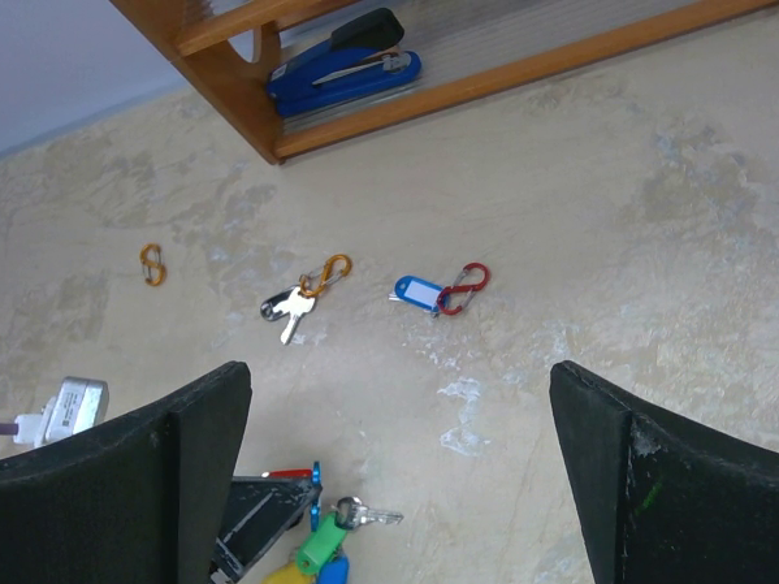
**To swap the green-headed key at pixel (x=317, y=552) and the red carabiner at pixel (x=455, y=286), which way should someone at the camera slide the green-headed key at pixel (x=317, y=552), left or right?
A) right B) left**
A)

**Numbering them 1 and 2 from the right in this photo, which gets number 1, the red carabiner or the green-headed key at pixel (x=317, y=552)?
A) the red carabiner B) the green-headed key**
A)

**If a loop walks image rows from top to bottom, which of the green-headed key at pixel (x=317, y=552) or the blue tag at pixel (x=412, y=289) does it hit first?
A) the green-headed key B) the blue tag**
B)

